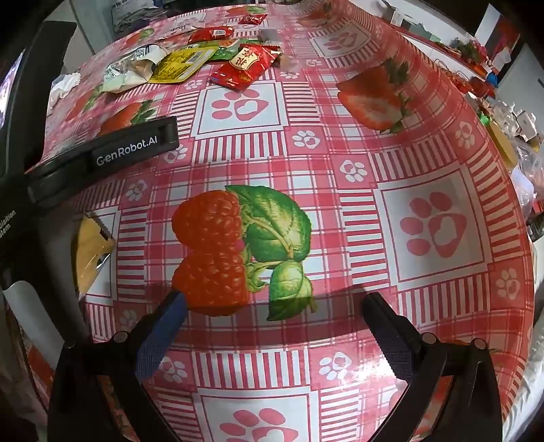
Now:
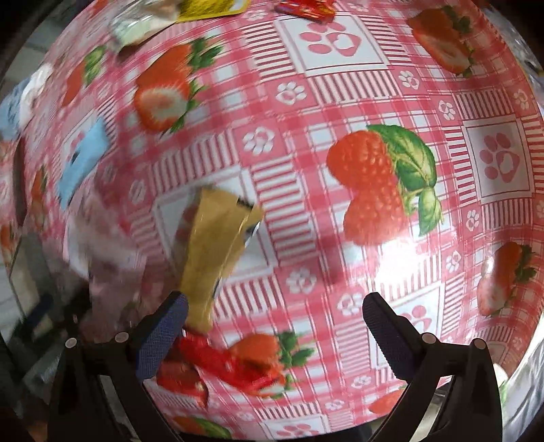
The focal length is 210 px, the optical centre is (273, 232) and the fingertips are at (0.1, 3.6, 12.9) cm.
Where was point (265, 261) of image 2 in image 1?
[109, 293]
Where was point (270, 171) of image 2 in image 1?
[132, 216]
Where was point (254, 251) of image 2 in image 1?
[105, 280]
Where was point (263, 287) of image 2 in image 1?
[104, 314]
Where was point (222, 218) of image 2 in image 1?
[88, 242]
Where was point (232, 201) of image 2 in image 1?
[96, 231]
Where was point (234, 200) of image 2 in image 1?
[98, 230]
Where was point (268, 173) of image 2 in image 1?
[130, 217]
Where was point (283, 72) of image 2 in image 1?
[180, 135]
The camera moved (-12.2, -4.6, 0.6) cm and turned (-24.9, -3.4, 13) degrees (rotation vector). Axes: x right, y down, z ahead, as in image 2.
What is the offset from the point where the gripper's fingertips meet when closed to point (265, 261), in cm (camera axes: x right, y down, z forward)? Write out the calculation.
Match in image 1: (109, 293)
Lens distortion: too large to triangulate
Depth by eye ≈ 16.3 cm
Right of the camera = (x - centre x) · depth / focal length = (265 - 273) · 16.3 / 210 = -0.6 cm
Down from the camera = (y - centre y) · depth / focal length = (261 - 232) · 16.3 / 210 = 2.3 cm
From the fingertips = (right, down, depth) - fingertips = (-0.6, 2.3, 16.3) - (0.1, 3.6, 12.9) = (-0.7, -1.3, 3.4) cm
Between the fingers? no
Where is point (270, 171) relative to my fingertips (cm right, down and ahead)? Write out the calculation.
Match in image 1: (132, 216)
Lens distortion: too large to triangulate
Depth by eye ≈ 15.1 cm
Right of the camera = (x - centre x) · depth / focal length = (270 - 273) · 15.1 / 210 = -0.2 cm
Down from the camera = (y - centre y) · depth / focal length = (171 - 232) · 15.1 / 210 = -4.4 cm
From the fingertips = (right, down, depth) - fingertips = (-0.2, -4.4, 15.1) - (0.1, 3.6, 12.9) = (-0.3, -8.0, 2.2) cm
Between the fingers? no
